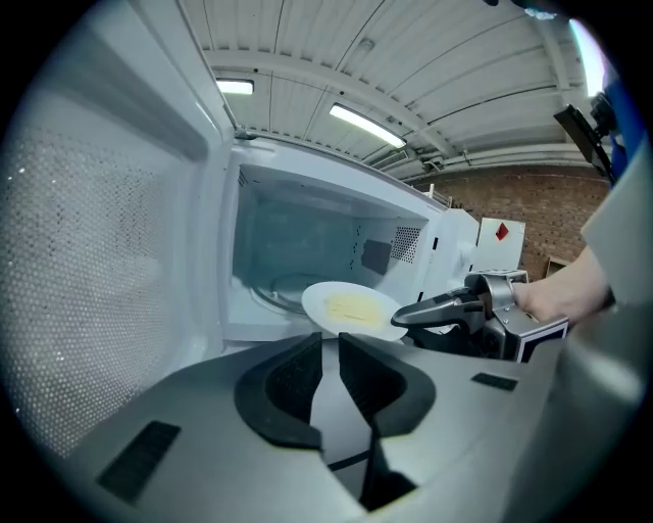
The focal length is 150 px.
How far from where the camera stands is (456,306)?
0.130 meters

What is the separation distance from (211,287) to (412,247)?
0.966 feet

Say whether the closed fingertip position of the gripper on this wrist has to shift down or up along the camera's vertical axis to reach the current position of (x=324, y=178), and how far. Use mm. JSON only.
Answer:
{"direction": "up", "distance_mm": 140}

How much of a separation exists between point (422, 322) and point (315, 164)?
0.202 metres

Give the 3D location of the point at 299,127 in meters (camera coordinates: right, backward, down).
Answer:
(-0.523, -2.356, -2.494)

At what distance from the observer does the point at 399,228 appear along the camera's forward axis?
0.287m

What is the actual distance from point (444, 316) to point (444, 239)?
15.8cm

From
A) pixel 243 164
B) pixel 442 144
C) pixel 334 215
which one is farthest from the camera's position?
pixel 442 144

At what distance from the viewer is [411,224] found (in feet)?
0.845

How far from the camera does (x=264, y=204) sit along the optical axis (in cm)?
35.5

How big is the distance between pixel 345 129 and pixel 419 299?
3.138 m

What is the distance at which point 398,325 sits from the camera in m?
0.160

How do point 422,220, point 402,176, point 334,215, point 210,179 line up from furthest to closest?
1. point 402,176
2. point 334,215
3. point 422,220
4. point 210,179

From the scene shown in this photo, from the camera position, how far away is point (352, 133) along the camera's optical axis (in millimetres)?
2353

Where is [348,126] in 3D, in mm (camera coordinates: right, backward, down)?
(366, -2161, -2304)

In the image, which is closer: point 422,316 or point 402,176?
point 422,316

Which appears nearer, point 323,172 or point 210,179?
point 210,179

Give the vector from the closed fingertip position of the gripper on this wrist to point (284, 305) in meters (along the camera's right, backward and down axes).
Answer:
(-0.072, -0.108, 0.016)

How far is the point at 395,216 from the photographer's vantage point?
0.276 m

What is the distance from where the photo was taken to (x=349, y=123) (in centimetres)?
207.2

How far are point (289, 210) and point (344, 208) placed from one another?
145 millimetres

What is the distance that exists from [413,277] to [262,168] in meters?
0.271

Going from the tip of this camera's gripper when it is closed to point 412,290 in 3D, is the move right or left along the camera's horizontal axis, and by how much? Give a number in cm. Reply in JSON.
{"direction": "right", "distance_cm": 14.1}

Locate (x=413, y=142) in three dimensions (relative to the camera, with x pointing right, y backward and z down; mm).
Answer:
(1526, -2122, -2066)

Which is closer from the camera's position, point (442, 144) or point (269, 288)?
point (269, 288)

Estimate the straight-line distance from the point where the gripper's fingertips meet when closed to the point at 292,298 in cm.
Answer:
14.4

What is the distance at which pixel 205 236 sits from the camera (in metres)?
0.103
